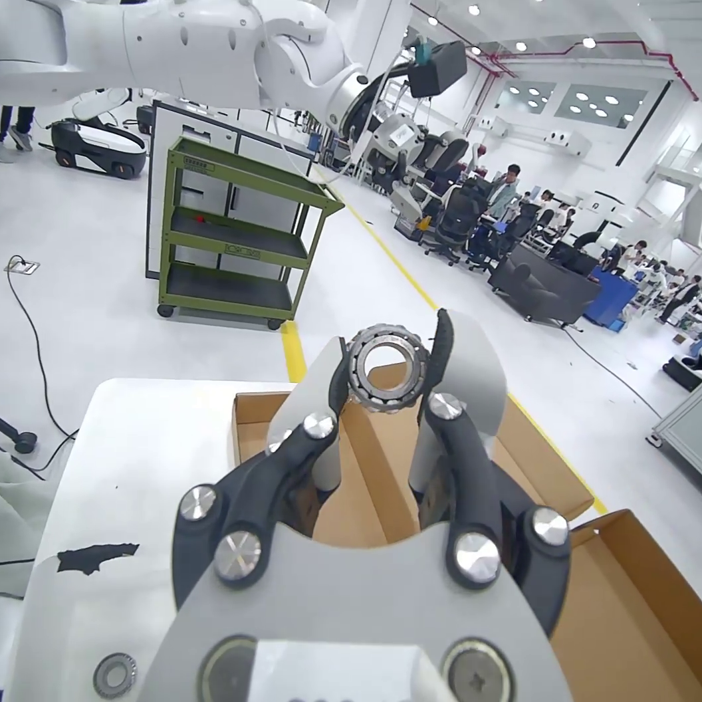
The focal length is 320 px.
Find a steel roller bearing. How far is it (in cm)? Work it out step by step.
Pixel: (395, 337)
Endpoints: (388, 324), (388, 411)
Size in the image = 411 − 324 = 87 px
True size ≈ 3.3 cm
Distance from the camera = focal length × true size ÷ size in the image = 320 × 3.3 ÷ 87 = 12.1 cm
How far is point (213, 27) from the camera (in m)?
0.300
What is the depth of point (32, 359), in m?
1.061
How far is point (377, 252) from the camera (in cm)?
300.7
